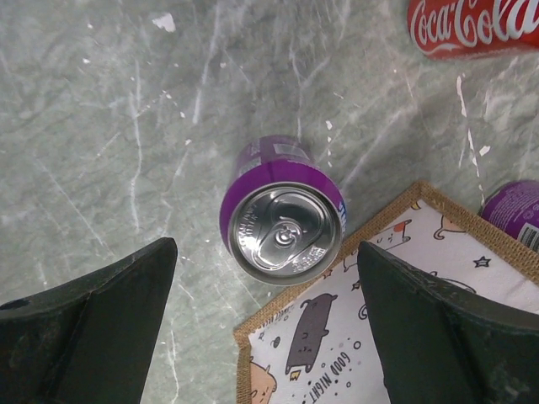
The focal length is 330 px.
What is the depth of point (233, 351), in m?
0.32
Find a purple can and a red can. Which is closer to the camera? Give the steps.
Purple can: pixel (283, 210), depth ~ 15.2 cm
Red can: pixel (448, 29), depth ~ 18.5 cm
Depths: 15.2 < 18.5
Closer: purple can
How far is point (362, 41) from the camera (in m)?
0.23
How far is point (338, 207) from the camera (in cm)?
15.5
